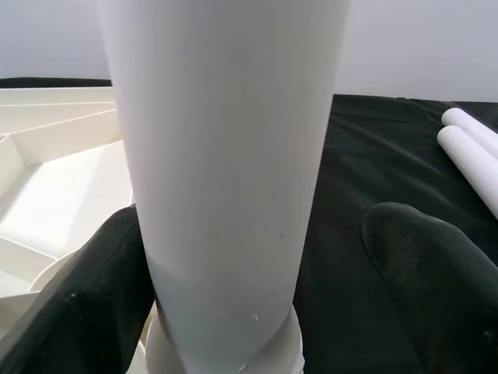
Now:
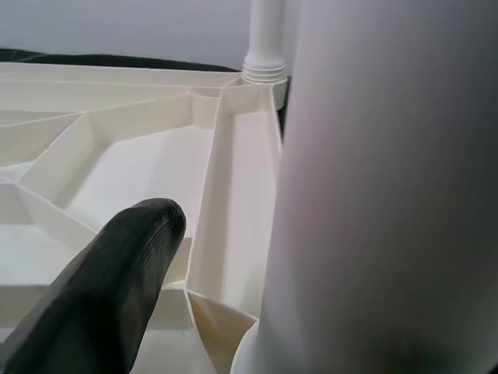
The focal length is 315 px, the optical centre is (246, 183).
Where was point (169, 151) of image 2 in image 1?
[102, 166]
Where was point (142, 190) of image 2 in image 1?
[76, 204]
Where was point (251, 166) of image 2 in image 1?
hidden
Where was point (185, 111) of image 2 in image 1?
[116, 126]
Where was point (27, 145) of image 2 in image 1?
out of view
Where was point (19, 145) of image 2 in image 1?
out of view
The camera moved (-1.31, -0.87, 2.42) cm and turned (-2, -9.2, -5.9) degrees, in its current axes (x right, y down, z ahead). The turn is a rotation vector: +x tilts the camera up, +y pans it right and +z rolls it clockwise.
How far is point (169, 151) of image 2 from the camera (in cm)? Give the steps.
Match in image 1: (102, 166)
Lens distortion: small
Without the rotation = (102, 166) rotated by (2, 9.2, 5.9) degrees = (162, 145)
Disparity in x = 162 - 169 = -7 px, too small to triangulate
Depth ≈ 27.4 cm
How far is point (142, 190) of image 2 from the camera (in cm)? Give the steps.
Match in image 1: (76, 204)
Lens distortion: small
Without the rotation = (76, 204) rotated by (2, 9.2, 5.9) degrees = (136, 178)
Disparity in y = 178 - 190 = -12 px
Pixels from centre = 178 - 183 = -5 px
Depth = (focal length × move down - pixels from centre × move ahead) / disparity = (315 × (-0.87) - (-5) × 2.42) / (-12) = (-274.05 - (-12.1)) / (-12) = -261.95 / (-12) = 21.8 cm
